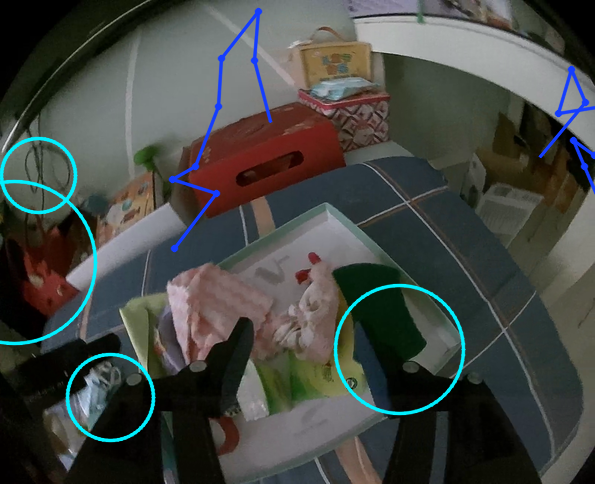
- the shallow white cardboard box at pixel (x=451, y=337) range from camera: 6.9 inches
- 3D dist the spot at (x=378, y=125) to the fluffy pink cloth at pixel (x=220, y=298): 22.5 inches
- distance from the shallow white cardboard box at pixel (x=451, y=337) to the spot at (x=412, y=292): 2.4 inches
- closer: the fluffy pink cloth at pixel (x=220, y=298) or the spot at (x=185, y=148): the fluffy pink cloth at pixel (x=220, y=298)
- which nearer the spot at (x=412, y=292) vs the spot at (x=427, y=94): the spot at (x=412, y=292)
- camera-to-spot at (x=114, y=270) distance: 14.3 inches
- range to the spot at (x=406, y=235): 10.4 inches
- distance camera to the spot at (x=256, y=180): 17.6 inches
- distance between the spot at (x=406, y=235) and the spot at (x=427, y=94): 32.7 inches
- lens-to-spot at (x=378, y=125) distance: 20.0 inches
